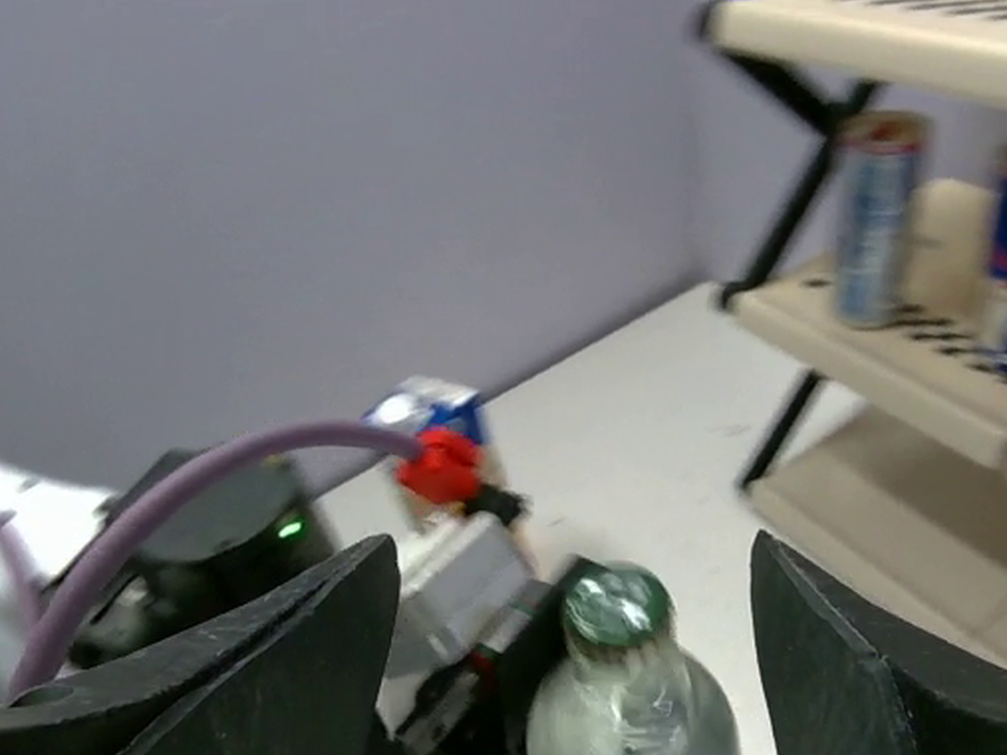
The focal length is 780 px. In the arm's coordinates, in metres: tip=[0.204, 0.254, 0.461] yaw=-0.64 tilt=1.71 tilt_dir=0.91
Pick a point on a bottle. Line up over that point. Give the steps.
Bottle: pixel (632, 746)
Spot straight below the gripper: (631, 753)
Error right in the image ≈ 0.000 m
Error up in the image ≈ 0.003 m
Image right, in the arm's axes = (cos(yaw), sin(yaw)) = (cos(-0.64), sin(-0.64)) = (0.802, -0.597)
Image up, in the arm's axes = (-sin(yaw), cos(yaw)) = (0.597, 0.802)
Move = error right · image right + error up · image up = 0.000 · (0.802, -0.597) + 0.003 · (0.597, 0.802) = (0.002, 0.002) m
New position = tip + move = (0.204, 0.254) + (0.002, 0.002) = (0.206, 0.256) m
Length of the move = √(0.002² + 0.002²) = 0.003 m
Lined up already (within 0.02 m)? 0.003 < 0.02, so yes
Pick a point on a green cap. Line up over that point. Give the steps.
Green cap: pixel (618, 606)
Spot straight below the gripper: (631, 753)
Error right in the image ≈ 0.003 m
Error up in the image ≈ 0.021 m
Image right, in the arm's axes = (cos(yaw), sin(yaw)) = (cos(-0.64), sin(-0.64)) = (0.802, -0.597)
Image up, in the arm's axes = (-sin(yaw), cos(yaw)) = (0.597, 0.802)
Move = error right · image right + error up · image up = 0.003 · (0.802, -0.597) + 0.021 · (0.597, 0.802) = (0.015, 0.015) m
New position = tip + move = (0.204, 0.254) + (0.015, 0.015) = (0.219, 0.269) m
Length of the move = √(0.015² + 0.015²) = 0.021 m
Lined up already (within 0.02 m)? 0.021 ≥ 0.02, so no
